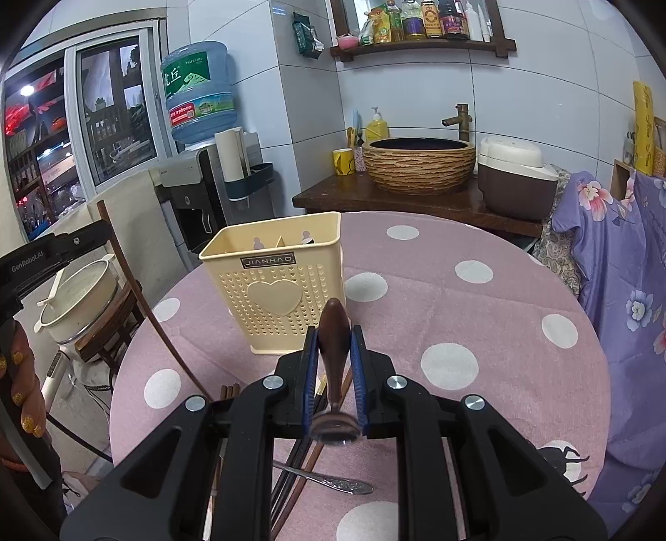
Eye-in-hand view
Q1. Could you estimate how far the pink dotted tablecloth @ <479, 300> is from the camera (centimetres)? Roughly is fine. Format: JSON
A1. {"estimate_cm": 34}

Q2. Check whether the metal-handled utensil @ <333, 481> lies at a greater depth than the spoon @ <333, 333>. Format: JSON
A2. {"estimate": true}

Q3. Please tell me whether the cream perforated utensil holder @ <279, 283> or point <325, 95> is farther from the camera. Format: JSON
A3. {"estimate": "point <325, 95>"}

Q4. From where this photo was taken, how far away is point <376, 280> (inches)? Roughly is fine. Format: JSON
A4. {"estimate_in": 16}

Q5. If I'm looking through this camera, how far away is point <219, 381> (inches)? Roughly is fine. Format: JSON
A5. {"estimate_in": 11}

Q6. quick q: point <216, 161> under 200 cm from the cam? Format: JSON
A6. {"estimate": true}

